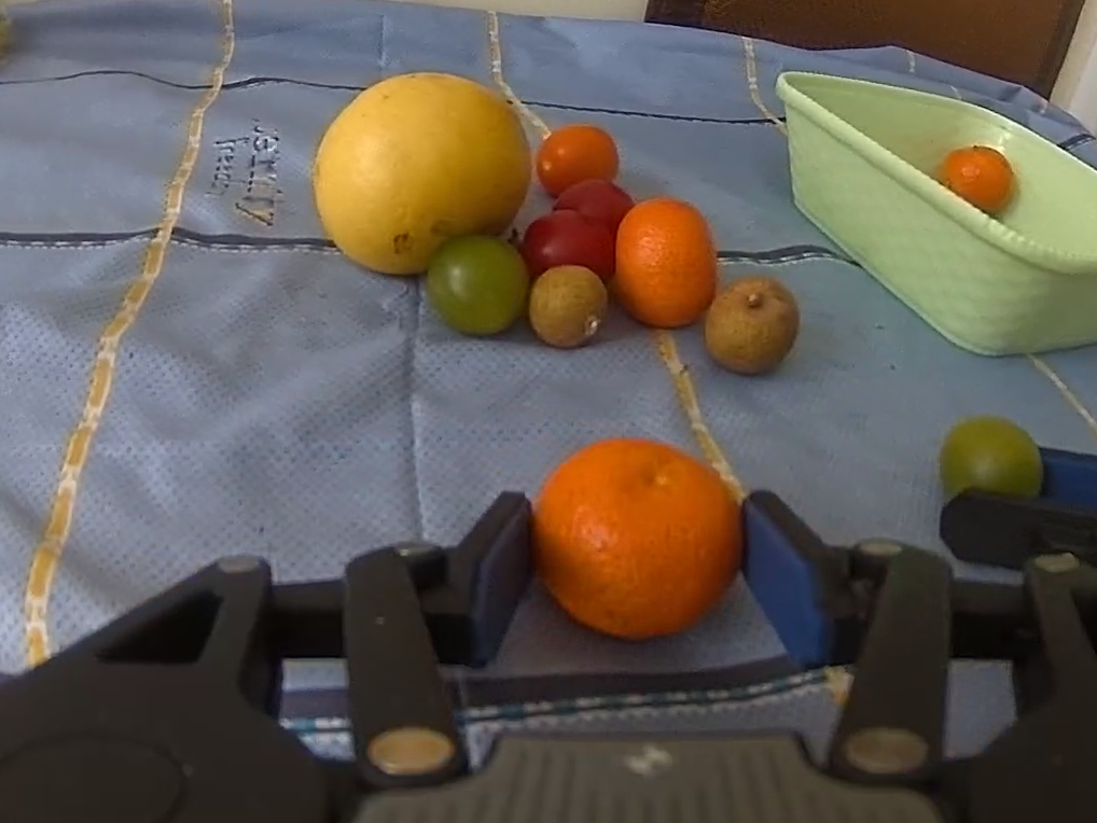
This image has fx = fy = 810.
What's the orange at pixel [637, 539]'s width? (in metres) Somewhere near 0.037 m.
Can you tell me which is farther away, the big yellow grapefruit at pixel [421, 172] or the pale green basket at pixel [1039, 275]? The more distant is the pale green basket.
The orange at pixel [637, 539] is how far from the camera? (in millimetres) The depth is 134 mm.
